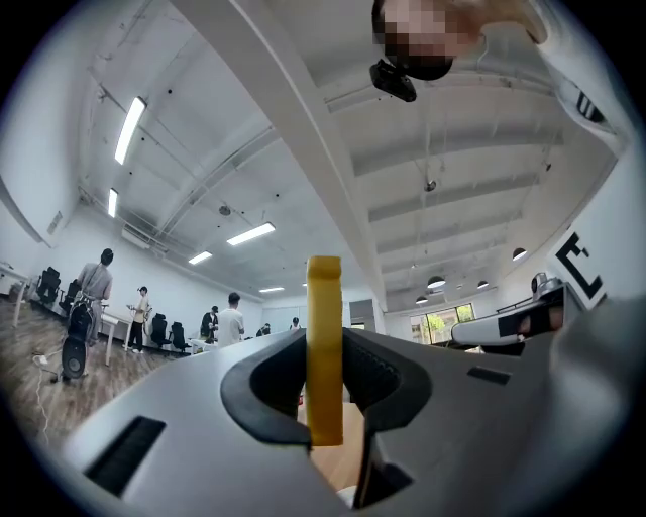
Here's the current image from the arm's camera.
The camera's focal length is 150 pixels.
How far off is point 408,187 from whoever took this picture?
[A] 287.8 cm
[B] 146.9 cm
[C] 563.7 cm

[A]

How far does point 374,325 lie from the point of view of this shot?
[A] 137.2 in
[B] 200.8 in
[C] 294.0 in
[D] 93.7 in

[B]

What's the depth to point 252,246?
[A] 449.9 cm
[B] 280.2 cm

[A]

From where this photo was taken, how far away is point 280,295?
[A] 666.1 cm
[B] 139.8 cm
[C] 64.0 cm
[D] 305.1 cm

[A]

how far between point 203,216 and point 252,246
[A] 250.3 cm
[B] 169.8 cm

[B]

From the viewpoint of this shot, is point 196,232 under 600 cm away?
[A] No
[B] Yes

[B]

